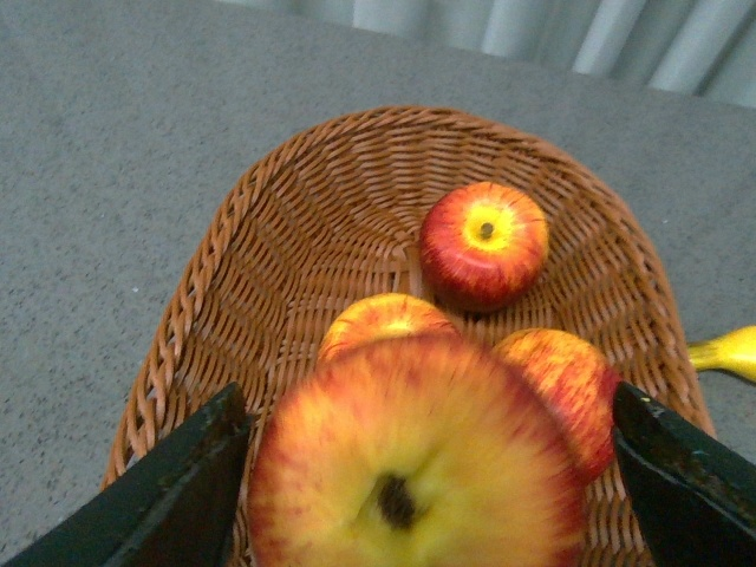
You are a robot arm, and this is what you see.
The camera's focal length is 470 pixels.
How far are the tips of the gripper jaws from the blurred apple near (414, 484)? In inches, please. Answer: About 0.9 inches.
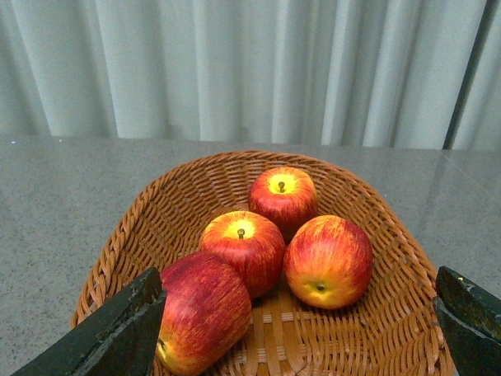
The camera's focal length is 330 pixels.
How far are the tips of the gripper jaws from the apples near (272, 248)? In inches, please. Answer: About 5.9 inches.
